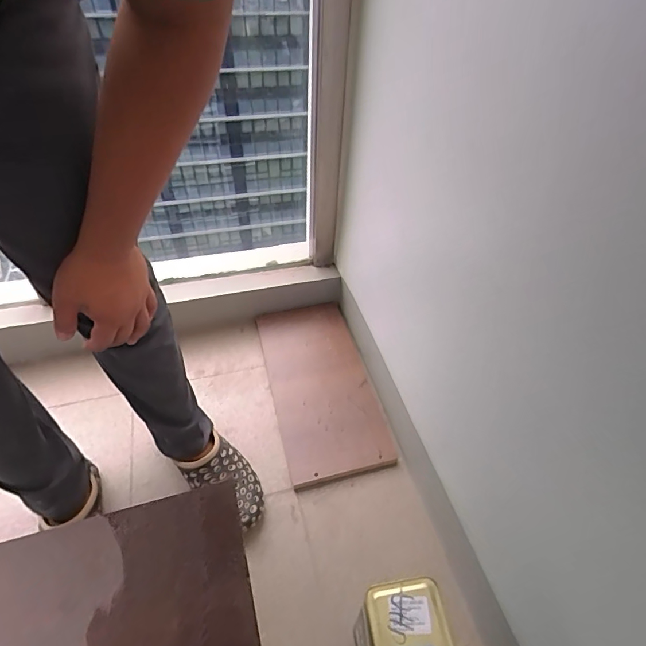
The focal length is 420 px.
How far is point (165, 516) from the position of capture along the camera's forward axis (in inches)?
15.78

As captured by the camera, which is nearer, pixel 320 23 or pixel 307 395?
pixel 320 23

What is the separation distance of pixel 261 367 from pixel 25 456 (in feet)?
1.585

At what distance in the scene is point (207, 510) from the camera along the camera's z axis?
406mm

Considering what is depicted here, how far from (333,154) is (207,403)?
60.1 cm

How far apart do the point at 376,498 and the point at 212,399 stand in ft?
1.329

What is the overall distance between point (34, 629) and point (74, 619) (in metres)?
0.031

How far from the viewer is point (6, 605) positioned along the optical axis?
1.149 ft

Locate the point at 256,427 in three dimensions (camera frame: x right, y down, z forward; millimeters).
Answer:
(-141, 219, 882)

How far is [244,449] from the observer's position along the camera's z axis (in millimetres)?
847

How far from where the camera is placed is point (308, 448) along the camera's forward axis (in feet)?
2.733

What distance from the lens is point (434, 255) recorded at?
0.605m

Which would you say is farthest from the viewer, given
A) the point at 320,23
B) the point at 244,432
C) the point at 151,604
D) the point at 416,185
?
the point at 244,432

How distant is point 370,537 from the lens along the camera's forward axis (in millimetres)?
726

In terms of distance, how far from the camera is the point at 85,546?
38.1cm

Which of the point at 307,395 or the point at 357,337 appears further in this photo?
the point at 357,337

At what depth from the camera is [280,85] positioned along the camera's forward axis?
5.028 ft

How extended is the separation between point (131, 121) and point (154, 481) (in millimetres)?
652

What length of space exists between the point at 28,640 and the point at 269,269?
2.753ft

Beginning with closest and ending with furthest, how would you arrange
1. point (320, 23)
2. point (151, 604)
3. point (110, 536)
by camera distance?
1. point (151, 604)
2. point (110, 536)
3. point (320, 23)

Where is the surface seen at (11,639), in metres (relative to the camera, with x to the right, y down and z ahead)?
(-0.250, 0.254, 0.335)

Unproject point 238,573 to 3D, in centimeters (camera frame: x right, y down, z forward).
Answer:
(-7.5, 22.2, 37.1)

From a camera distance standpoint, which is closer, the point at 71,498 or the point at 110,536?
the point at 110,536
